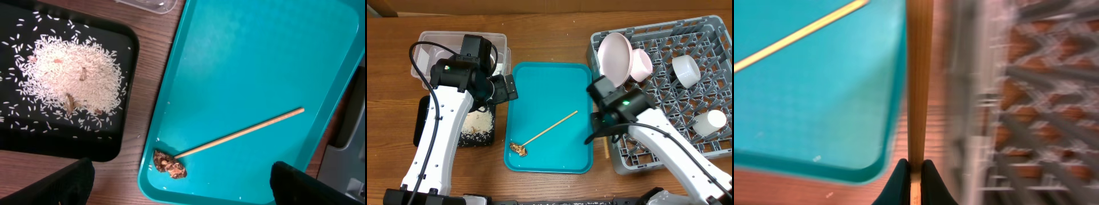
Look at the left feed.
Input: Estimate the scrap at x=170, y=164's real width, not how big it looks in the image. (Unit: inches) Number only.
Output: 1.0
Input: How long is it, the scrap at x=170, y=164 in inches? Number only.
Output: 2.5
Input: What is the distance between the camera and the scrap at x=170, y=164 in inches? Number only.
Output: 11.7
Input: Along the viewing direction, how far away is the black tray at x=107, y=143 in inches? Number only.
Output: 11.3
